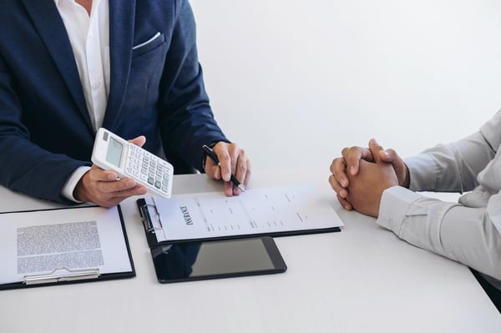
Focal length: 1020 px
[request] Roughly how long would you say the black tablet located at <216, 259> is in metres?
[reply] It comes to about 0.18 m.
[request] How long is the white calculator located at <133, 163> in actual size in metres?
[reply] 0.14 m end to end.
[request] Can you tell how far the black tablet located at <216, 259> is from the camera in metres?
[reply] It's roughly 1.47 m from the lens.
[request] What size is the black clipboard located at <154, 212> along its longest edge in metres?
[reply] close to 0.30 m
